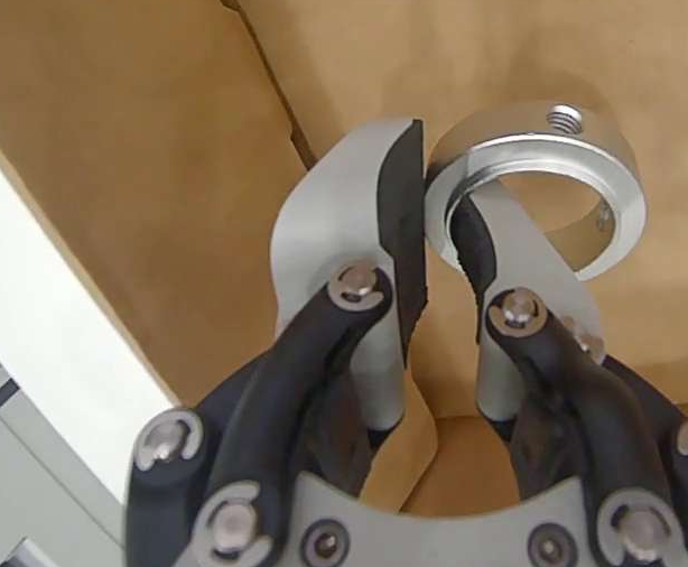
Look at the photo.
How far from the camera would you say the surface at [458, 39] is (cm)?

It's roughly 12.7 cm from the lens.

Please compare the surface at [421, 447] and the surface at [598, 1] and say which is nearer to the camera.

Going with the surface at [598, 1].

Along the viewing direction, how far away is the surface at [569, 27] (cm)?

Maybe 11.5 cm.

Is the surface at [229, 410] located more distant from the camera compared to the surface at [26, 492]? Yes or no?

No

Compute the depth of the surface at [306, 108] in camera coordinates. Use cm.

The surface at [306, 108] sits about 15.6 cm away.

distance the surface at [569, 27] and the surface at [598, 1]
Use cm.

They're about 0.9 cm apart.

